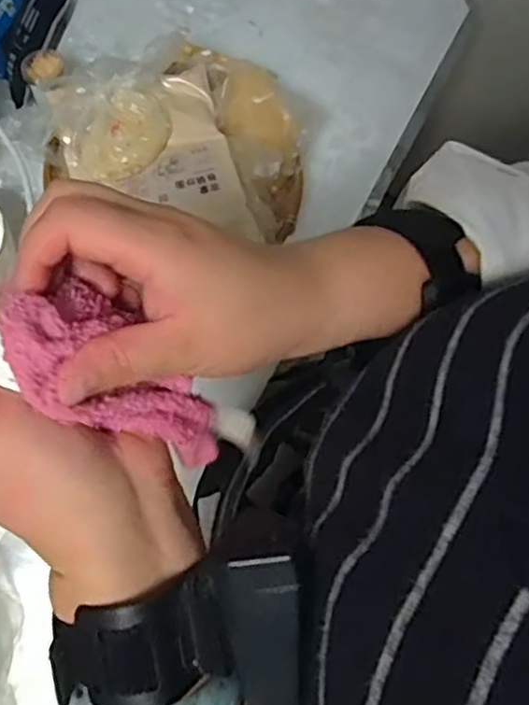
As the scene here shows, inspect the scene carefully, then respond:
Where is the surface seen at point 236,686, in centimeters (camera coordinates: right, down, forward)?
(-1.3, 11.6, 25.9)

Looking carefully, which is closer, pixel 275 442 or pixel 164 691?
pixel 164 691

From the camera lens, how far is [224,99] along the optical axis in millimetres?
641

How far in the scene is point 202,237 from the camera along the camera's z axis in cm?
25.7

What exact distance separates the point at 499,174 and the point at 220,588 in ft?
0.776

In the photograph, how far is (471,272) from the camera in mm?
328

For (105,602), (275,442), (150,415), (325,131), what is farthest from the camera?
(325,131)

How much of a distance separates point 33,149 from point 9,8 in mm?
174

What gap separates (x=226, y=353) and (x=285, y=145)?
0.430m

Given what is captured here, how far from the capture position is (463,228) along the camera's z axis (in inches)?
12.56

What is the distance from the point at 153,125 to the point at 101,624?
0.491 metres

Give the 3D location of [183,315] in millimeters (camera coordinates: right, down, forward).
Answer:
(-32, -15, 253)

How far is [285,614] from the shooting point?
9.60 inches

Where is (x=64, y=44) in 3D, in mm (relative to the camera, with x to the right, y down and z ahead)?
(-228, -357, 689)

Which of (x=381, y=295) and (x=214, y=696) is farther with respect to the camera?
(x=381, y=295)

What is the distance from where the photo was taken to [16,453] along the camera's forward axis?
0.235 meters

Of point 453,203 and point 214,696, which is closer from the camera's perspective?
point 214,696

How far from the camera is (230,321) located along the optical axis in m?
0.262

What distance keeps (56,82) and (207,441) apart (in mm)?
481

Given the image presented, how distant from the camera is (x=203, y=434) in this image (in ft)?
0.956

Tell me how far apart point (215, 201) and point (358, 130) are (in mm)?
215

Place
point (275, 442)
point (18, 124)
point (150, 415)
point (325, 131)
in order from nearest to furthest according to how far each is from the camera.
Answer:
1. point (150, 415)
2. point (275, 442)
3. point (18, 124)
4. point (325, 131)

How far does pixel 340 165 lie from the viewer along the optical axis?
2.386 feet
